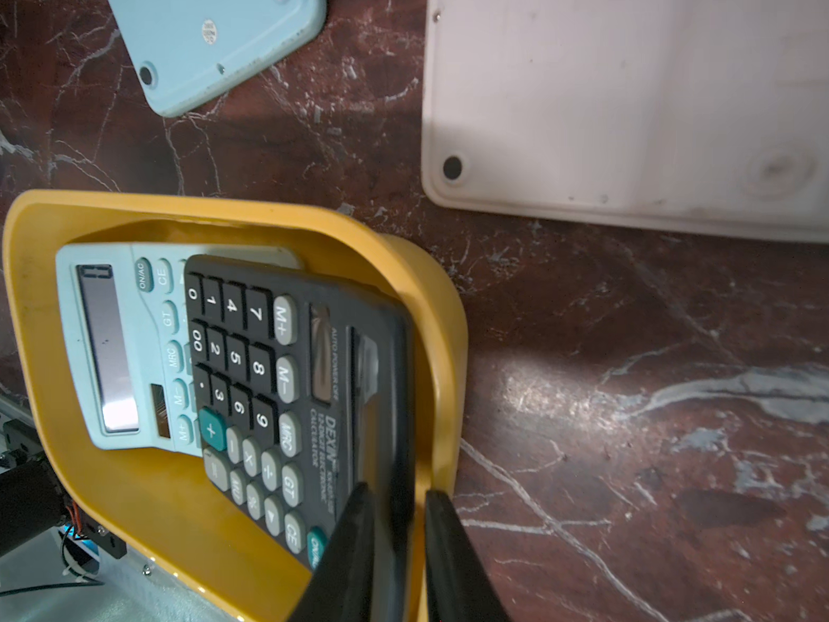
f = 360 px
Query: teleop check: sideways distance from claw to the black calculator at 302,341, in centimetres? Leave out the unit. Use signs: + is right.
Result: -3.4
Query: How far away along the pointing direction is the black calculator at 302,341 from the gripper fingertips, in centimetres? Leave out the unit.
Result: 4.2
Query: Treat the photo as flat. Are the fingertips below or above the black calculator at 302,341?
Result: below
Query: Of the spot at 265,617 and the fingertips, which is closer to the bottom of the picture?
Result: the spot at 265,617
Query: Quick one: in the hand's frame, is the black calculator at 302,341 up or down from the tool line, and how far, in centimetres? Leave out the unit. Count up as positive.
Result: 2.3
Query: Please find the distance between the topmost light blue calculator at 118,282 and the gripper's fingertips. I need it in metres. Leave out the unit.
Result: 0.193
